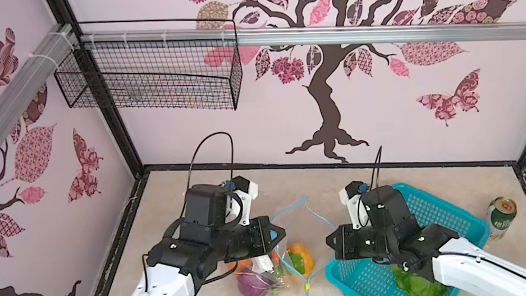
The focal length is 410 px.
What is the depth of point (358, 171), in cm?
123.3
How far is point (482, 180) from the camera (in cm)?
121.1
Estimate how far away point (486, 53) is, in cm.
101.4
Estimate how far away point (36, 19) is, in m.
0.86
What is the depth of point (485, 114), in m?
1.16
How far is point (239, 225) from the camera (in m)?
0.70
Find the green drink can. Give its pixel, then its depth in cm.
(501, 212), 98.6 cm
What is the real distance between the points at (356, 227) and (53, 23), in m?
0.79
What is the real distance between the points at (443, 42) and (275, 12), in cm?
41.2
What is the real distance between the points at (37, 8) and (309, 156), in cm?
73.4
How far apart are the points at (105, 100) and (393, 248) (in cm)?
84.5
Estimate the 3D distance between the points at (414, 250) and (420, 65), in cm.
61.0
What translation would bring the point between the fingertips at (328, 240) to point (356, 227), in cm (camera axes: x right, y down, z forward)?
5.1, -3.2, -8.4
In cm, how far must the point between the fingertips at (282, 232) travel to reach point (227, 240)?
15.7
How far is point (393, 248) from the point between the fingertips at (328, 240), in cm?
21.9
